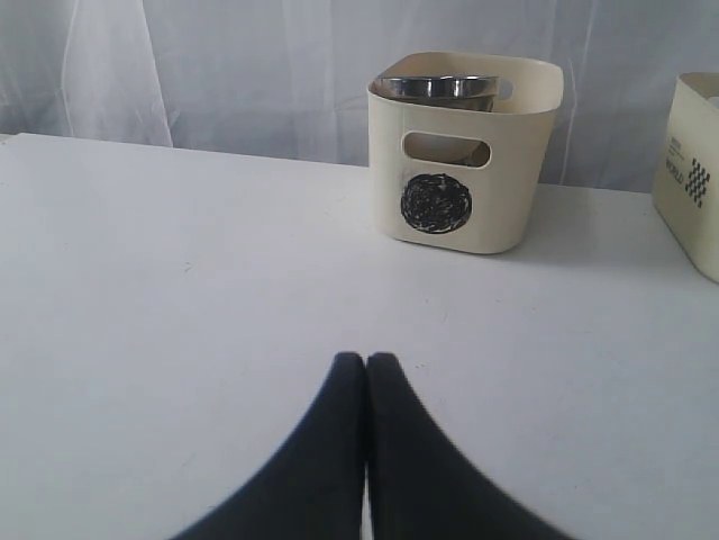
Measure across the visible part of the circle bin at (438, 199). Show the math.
Actual span ~ 18.0 cm
Edges: (370, 143), (542, 159)
Span in pixels = sqrt((542 - 370)**2 + (159 - 143)**2) = 173 px
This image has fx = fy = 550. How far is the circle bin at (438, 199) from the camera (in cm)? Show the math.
Distance = focal length * actual span / span in pixels = 550 * 18.0 / 173 = 57.2 cm
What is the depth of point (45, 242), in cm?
59.1
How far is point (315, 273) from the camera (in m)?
0.551
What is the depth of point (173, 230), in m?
0.626
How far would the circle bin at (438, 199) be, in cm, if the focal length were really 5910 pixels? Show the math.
Distance = focal length * actual span / span in pixels = 5910 * 18.0 / 173 = 614.9 cm
